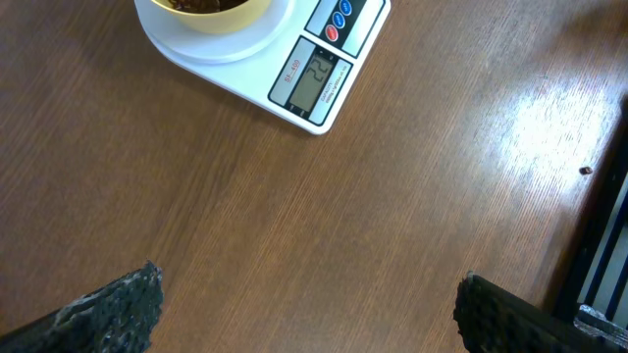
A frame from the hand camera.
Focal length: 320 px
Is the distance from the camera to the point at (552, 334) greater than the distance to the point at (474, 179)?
No.
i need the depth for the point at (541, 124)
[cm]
Approximately 30.9 cm.
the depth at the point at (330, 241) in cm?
Approximately 29.3 cm.
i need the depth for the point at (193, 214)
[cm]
Approximately 29.3 cm.
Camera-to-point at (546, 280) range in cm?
Approximately 29.3 cm.
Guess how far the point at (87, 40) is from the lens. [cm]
Approximately 30.9 cm.
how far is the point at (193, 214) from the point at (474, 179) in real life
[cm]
Approximately 26.5 cm.
